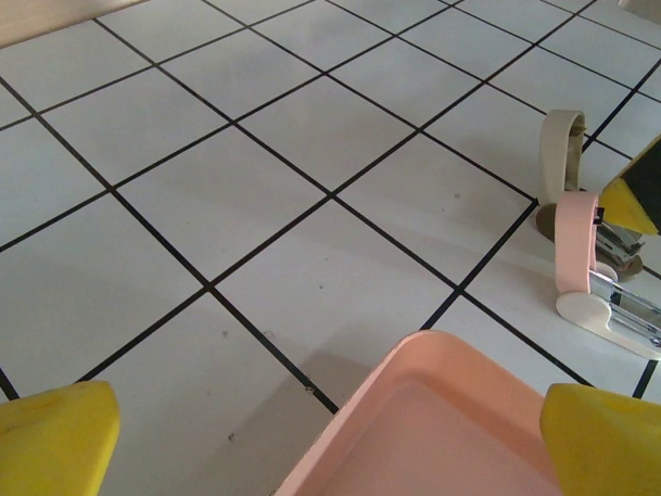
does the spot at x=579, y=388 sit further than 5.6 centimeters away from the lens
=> Yes.
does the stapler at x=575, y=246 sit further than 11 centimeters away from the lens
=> Yes.
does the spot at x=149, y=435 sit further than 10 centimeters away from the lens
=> Yes.
